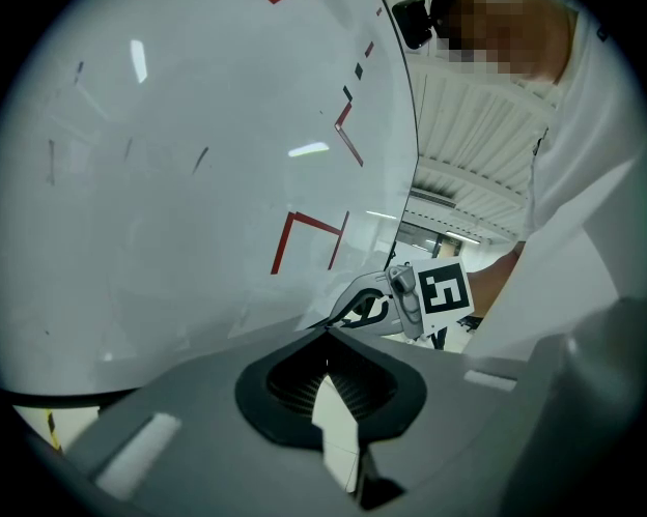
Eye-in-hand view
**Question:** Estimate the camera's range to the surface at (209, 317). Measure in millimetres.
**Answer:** Approximately 137 mm.

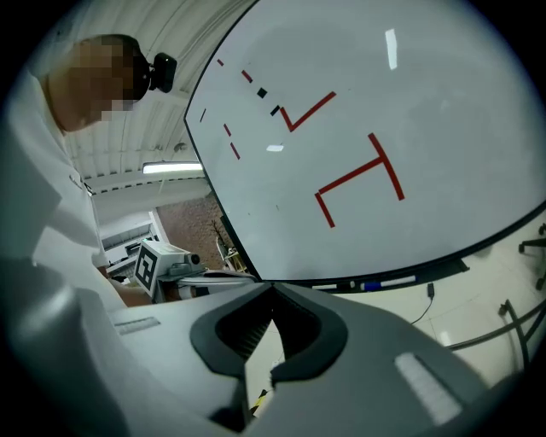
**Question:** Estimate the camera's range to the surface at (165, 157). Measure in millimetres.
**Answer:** Approximately 1669 mm.

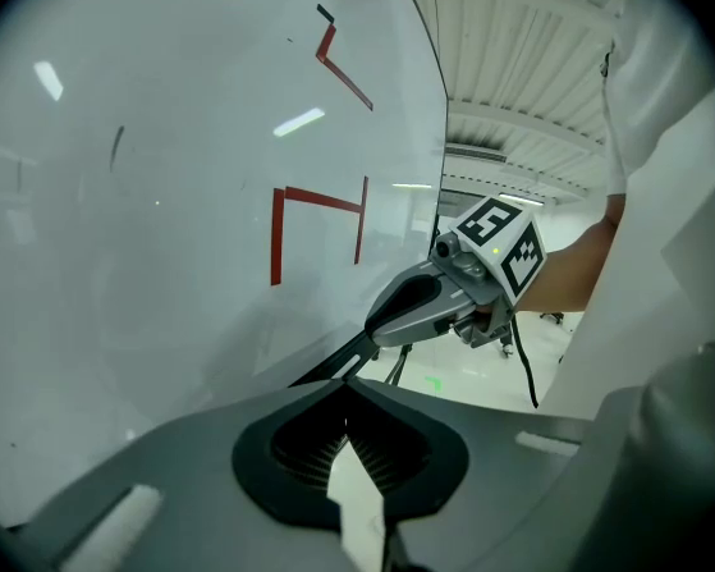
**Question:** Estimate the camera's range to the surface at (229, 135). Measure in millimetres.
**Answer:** Approximately 89 mm.

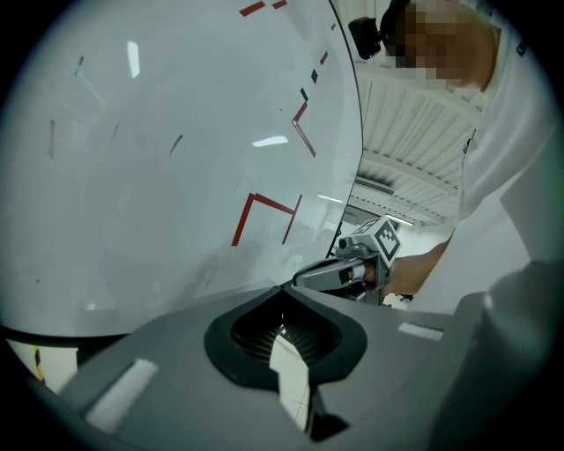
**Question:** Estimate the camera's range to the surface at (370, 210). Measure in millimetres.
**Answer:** Approximately 4825 mm.

